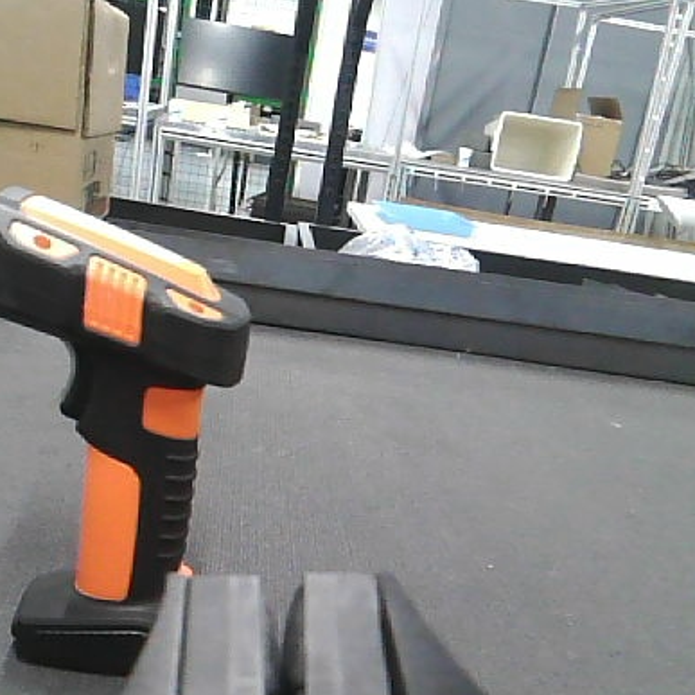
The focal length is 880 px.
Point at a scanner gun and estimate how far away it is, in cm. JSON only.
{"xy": [123, 430], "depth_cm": 34.9}
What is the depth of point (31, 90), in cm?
89.3
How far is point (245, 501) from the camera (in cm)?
54.1
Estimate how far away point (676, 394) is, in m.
0.931
